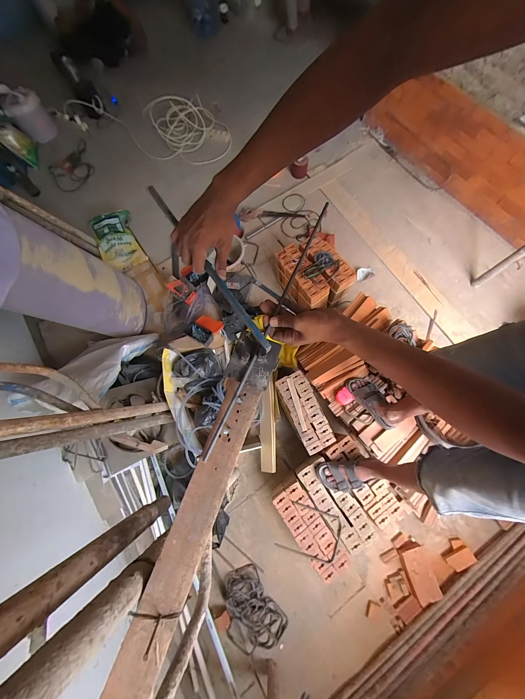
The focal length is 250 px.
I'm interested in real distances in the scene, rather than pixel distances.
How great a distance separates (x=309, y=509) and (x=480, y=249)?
5.954 feet

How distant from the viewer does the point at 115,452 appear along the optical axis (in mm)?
1053

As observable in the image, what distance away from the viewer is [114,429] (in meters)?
0.875

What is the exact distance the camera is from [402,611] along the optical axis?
3.550ft

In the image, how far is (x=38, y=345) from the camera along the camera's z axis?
4.683 feet

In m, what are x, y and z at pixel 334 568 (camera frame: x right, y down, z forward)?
(0.269, 0.818, 0.947)

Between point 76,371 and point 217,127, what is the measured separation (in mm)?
1975

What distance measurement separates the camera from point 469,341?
0.642 m

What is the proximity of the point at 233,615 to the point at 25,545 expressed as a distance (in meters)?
0.850

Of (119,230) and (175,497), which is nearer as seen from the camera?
(175,497)

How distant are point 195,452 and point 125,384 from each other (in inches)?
19.09

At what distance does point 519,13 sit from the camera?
0.646 ft

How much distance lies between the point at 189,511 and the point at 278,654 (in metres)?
1.237

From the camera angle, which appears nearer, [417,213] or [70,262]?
[70,262]

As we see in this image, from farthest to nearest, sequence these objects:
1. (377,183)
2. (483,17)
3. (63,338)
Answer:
(377,183) → (63,338) → (483,17)

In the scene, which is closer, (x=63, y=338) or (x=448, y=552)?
(x=448, y=552)

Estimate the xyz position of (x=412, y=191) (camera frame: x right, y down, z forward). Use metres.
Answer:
(1.017, -1.072, 1.721)

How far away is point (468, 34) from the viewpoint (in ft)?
0.722

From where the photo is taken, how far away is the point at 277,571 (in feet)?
3.753

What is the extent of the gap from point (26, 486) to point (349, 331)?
1300mm

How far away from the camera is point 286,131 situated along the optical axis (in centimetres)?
32.7

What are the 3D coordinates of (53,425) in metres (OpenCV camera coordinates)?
(-0.560, 0.204, 0.681)

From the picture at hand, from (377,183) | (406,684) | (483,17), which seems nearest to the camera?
(483,17)
